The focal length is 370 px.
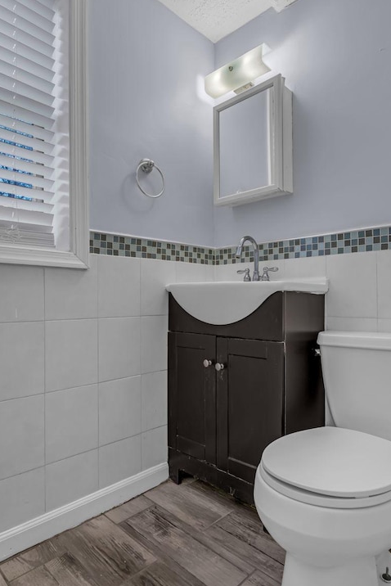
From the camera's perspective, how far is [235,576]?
115 centimetres

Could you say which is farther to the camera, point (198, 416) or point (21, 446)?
point (198, 416)

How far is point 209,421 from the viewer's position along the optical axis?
1.59 metres

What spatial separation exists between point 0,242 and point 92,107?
701mm

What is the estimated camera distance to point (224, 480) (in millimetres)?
1520

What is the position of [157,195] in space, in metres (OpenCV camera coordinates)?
(-0.18, -0.48, 1.85)

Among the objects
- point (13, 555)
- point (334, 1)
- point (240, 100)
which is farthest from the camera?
point (240, 100)

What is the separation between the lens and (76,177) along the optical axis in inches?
60.4

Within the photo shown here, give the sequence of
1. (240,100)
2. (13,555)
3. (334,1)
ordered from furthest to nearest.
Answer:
1. (240,100)
2. (334,1)
3. (13,555)

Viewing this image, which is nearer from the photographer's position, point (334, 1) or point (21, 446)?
point (21, 446)

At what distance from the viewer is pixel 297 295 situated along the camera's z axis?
140cm

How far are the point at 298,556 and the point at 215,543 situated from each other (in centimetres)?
54

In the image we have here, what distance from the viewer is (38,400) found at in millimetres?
1407

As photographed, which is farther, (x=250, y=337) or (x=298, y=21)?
(x=298, y=21)

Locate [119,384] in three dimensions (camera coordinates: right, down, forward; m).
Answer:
(-0.33, 0.40, 1.64)

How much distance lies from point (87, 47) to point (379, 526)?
192cm

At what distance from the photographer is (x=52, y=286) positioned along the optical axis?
4.76 ft

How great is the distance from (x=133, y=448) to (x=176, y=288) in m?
0.75

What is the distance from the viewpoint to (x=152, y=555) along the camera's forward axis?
1260 millimetres

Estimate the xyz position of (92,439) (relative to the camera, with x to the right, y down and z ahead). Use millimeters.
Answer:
(-423, 608, 1546)

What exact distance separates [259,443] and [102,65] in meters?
1.71

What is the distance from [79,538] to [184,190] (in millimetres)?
1621

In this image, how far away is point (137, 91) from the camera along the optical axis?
5.87ft
